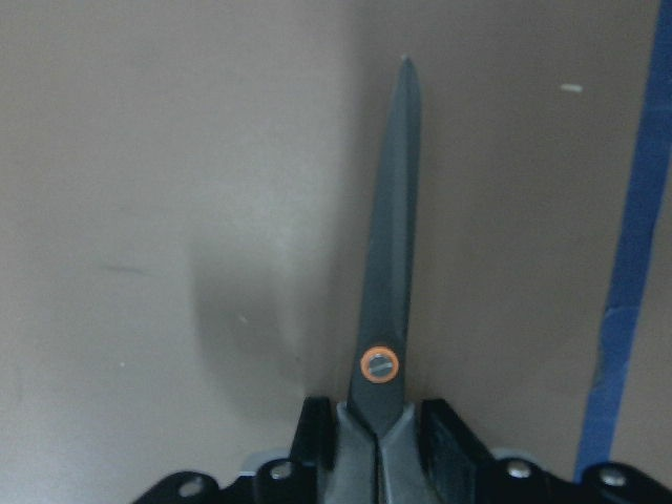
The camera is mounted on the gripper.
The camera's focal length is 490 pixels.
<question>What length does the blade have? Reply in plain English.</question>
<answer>That's around 4.0 in.</answer>
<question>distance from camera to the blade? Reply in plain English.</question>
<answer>The camera is 5.5 in from the blade.</answer>
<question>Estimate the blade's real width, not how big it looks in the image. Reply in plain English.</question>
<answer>My estimate is 0.5 in.</answer>
